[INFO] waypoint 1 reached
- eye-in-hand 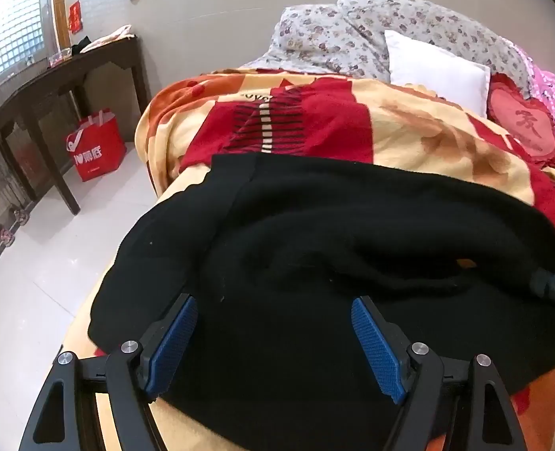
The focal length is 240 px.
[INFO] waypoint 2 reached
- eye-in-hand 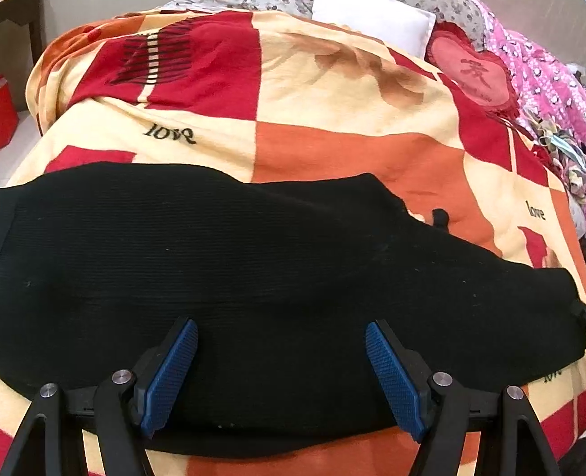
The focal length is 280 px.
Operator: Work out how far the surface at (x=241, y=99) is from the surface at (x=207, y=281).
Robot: 213 millimetres
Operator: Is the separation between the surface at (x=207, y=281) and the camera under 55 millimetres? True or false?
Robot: False
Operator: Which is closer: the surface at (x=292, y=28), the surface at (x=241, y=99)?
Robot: The surface at (x=241, y=99)
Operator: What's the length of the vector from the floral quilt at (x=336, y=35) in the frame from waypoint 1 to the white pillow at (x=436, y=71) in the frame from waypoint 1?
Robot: 357 millimetres
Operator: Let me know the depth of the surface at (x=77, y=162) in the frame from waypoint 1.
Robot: 1098 millimetres
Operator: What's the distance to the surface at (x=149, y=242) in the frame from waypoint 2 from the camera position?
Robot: 119 millimetres
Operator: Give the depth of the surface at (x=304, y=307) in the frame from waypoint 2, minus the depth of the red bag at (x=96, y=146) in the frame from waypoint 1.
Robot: -971 millimetres
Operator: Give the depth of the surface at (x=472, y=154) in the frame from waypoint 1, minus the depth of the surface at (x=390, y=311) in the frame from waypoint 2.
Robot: 83 millimetres
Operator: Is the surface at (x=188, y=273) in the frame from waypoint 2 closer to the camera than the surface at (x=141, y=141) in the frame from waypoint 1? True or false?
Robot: True
